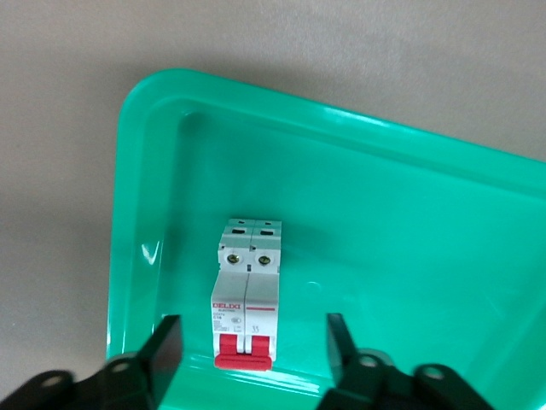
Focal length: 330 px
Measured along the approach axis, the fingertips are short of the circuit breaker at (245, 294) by 1.2 cm.
